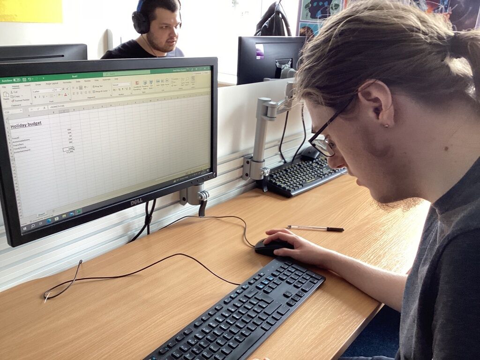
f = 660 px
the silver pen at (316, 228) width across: 0.01 meters
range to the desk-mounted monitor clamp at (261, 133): 2.03 meters
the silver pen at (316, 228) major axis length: 0.16 meters
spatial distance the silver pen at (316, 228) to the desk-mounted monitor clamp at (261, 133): 0.35 meters
